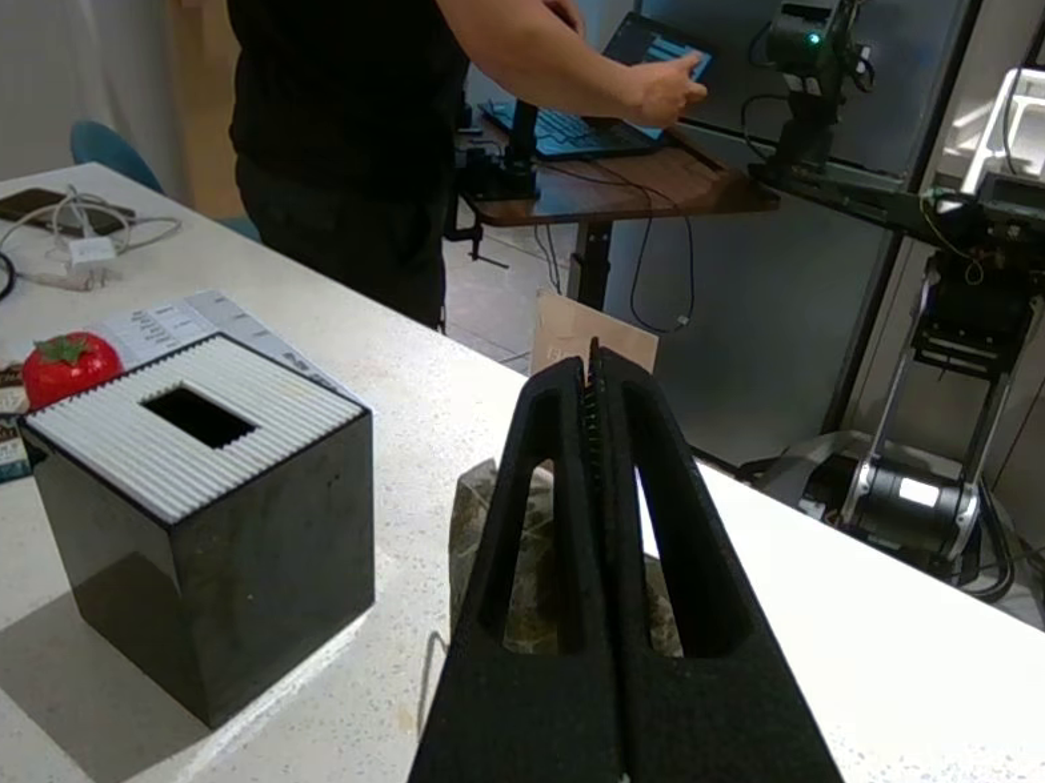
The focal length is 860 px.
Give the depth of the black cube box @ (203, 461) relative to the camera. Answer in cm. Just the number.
44.3

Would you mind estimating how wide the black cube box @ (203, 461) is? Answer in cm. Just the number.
20.1

